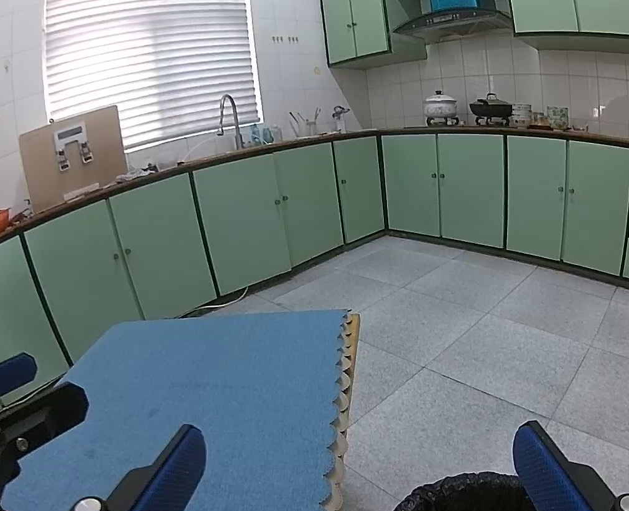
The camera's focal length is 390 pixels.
Q: Please tell me the depth of the spot at pixel 302,147 as seen from the camera. Use metres. Just the number.
A: 2.20
Q: Let me know the depth of the spot at pixel 447,241. Use metres. Just the number.
A: 2.43
Q: Between the spot at pixel 190,7 and the spot at pixel 558,229, which is further from where the shot was taken?
A: spot at pixel 190,7
Q: Is it the case that the spot at pixel 568,243 lies farther from the camera than the spot at pixel 120,357?
A: yes
Q: Can you tell if the spot at pixel 87,465 is more than 0.21 m away from the camera?
A: yes
Q: distance the spot at pixel 447,241 and the spot at pixel 87,465
Use metres. Just the number.
A: 2.39
Q: Using depth, how far is the spot at pixel 120,357 from the spot at pixel 302,147, in metres? Just the number.
A: 1.77
